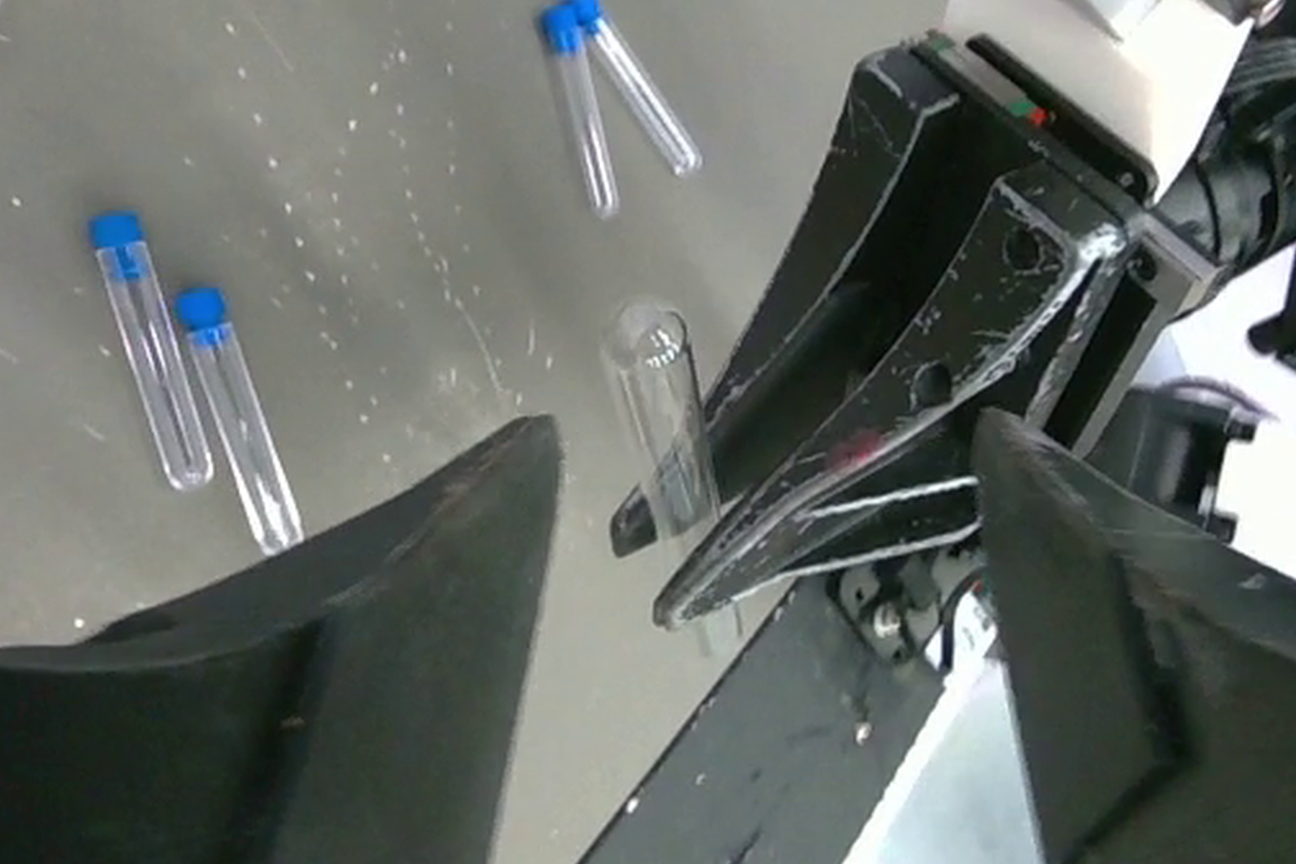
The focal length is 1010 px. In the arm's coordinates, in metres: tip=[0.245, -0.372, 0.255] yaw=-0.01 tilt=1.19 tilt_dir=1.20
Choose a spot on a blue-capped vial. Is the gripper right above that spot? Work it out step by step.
Blue-capped vial: at (145, 327)
Where the gripper would land: (293, 468)
Gap right in the image ≈ -0.047 m
Gap up in the image ≈ 0.042 m
Image right, in the arm's axes = (cos(yaw), sin(yaw)) = (cos(-0.01), sin(-0.01)) = (1.000, -0.010)
Image up, in the arm's axes = (-sin(yaw), cos(yaw)) = (0.010, 1.000)
Move = gap right · image right + gap up · image up = -0.047 · (1.000, -0.010) + 0.042 · (0.010, 1.000) = (-0.047, 0.042) m
New position = tip + move = (0.245, -0.372) + (-0.047, 0.042) = (0.198, -0.330) m
Distance to move = √((-0.047)² + 0.042²) = 0.063 m
Lined up (within 0.02 m)? 0.063 ≥ 0.02, so no
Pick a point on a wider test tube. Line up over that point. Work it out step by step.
Wider test tube: at (687, 474)
Where the gripper would land: (293, 468)
Gap right in the image ≈ 0.028 m
Gap up in the image ≈ -0.004 m
Image right, in the arm's axes = (cos(yaw), sin(yaw)) = (cos(-0.01), sin(-0.01)) = (1.000, -0.010)
Image up, in the arm's axes = (-sin(yaw), cos(yaw)) = (0.010, 1.000)
Move = gap right · image right + gap up · image up = 0.028 · (1.000, -0.010) + (-0.004) · (0.010, 1.000) = (0.028, -0.004) m
New position = tip + move = (0.245, -0.372) + (0.028, -0.004) = (0.273, -0.376) m
Distance to move = √(0.028² + (-0.004)²) = 0.028 m
Lined up before moving (within 0.02 m)? 0.028 ≥ 0.02, so no
